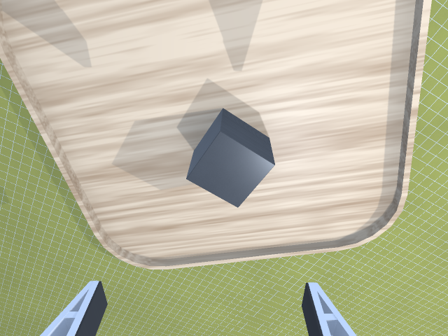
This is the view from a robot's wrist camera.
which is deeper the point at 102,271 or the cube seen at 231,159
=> point at 102,271
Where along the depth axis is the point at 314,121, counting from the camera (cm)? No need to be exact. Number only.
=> 25
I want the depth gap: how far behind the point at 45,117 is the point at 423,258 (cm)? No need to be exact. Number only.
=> 7
